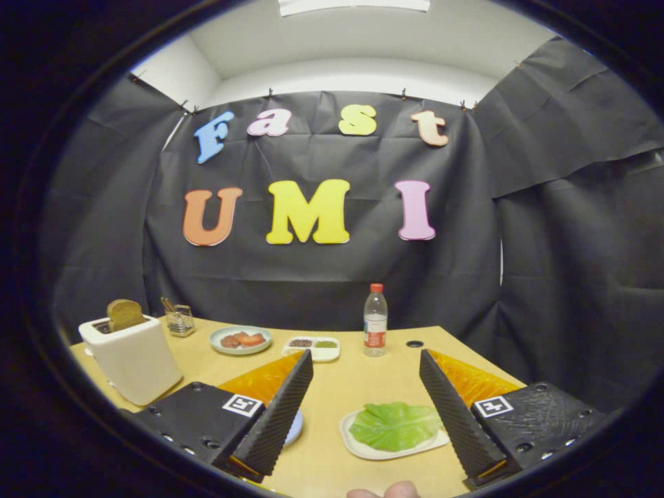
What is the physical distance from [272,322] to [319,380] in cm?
53.8

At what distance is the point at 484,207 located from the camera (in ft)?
2.77

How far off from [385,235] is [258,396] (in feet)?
2.94

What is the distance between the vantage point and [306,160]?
0.97 meters

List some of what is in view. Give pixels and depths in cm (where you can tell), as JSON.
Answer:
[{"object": "desk", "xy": [369, 380], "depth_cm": 40.2}, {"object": "pale blue plate", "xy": [294, 427]}, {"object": "greens", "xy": [395, 425]}]

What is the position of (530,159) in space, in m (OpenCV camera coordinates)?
(0.784, -0.445, 0.559)

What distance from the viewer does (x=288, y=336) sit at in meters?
0.71

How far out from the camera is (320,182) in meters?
0.96

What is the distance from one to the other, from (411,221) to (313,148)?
61.5 centimetres

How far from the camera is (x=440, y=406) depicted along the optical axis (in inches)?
3.11

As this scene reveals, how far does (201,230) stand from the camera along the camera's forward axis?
938mm

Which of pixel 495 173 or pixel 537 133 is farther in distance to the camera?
pixel 495 173

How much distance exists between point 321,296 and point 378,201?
52.6 centimetres

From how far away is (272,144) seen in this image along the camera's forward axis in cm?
97.6

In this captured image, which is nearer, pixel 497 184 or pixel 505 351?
pixel 505 351

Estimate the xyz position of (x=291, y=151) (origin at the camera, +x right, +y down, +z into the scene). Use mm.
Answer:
(-216, -530, 969)

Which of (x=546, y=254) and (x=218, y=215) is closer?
(x=546, y=254)

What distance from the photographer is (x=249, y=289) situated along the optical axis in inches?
35.81
